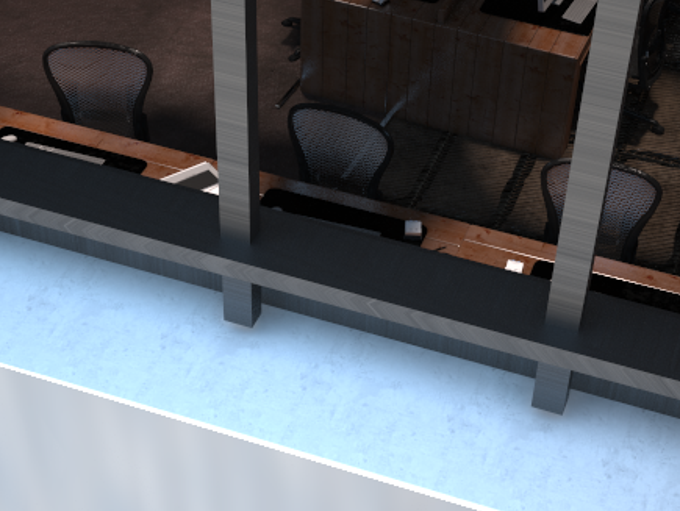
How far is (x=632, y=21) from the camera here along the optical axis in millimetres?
2005

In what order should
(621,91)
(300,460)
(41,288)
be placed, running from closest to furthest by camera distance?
(621,91) < (41,288) < (300,460)

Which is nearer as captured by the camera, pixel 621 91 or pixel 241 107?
pixel 621 91

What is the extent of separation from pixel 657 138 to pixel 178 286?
630 centimetres

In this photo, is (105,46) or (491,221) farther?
(491,221)

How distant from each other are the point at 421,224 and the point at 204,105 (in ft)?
8.14

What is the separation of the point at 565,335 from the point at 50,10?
25.5ft

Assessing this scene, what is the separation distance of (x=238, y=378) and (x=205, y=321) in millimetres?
173

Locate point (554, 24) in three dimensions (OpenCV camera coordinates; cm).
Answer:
(128, -138, 821)

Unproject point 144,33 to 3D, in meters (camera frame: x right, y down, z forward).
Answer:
(-1.32, -1.50, 9.38)

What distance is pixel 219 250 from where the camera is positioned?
2556 millimetres

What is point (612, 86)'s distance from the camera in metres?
2.09

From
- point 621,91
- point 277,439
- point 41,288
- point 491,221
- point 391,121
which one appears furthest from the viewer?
point 391,121

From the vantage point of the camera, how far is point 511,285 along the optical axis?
2505 mm

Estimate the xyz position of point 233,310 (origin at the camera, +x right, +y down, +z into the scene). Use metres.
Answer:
(-0.21, 0.11, 2.70)

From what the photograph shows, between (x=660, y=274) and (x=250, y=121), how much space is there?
4486 mm

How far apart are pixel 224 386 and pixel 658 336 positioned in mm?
814

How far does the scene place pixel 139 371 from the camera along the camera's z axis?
8.73 ft

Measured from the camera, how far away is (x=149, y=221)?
8.59 feet

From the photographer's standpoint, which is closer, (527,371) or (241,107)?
(241,107)

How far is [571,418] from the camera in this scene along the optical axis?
102 inches

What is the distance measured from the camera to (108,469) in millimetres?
3800

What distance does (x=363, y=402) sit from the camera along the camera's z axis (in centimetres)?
261
